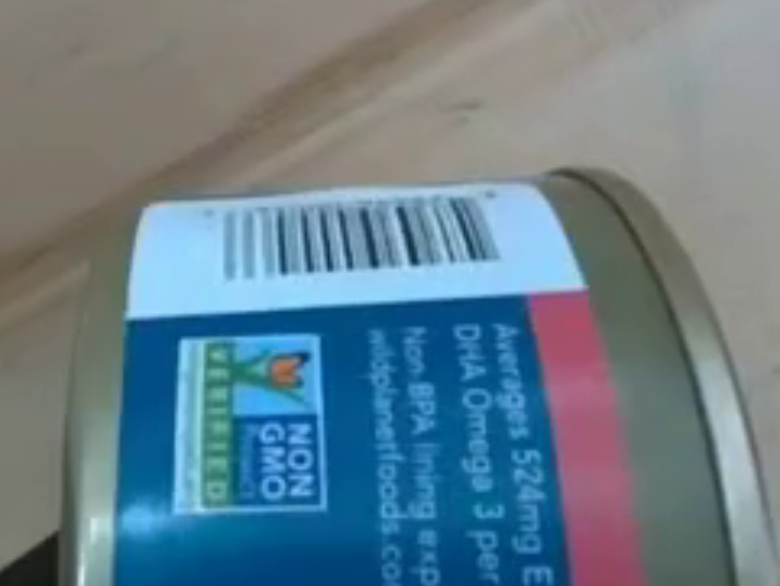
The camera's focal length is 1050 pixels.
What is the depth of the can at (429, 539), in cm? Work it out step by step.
Actual span ≈ 4.4 cm
Endpoints: (64, 545), (769, 535)
Span in the image = √((769 − 64)² + (545 − 535)²) = 705 px
Depth = focal length × actual span / span in the image = 1050 × 4.4 / 705 = 6.6 cm
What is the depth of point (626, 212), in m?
0.08
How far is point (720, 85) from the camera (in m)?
0.14
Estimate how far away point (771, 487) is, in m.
0.15
